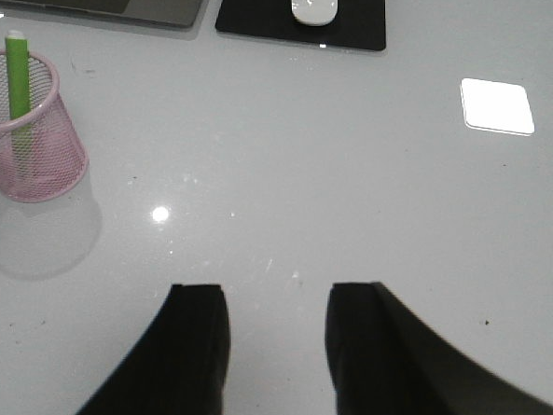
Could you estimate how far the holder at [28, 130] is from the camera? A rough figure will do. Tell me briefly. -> Approximately 34 centimeters.
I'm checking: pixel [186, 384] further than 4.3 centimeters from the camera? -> yes
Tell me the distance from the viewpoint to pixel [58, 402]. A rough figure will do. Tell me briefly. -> Looks like 32 centimeters.
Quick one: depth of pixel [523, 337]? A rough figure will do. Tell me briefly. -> The camera is 37 centimeters from pixel [523, 337].
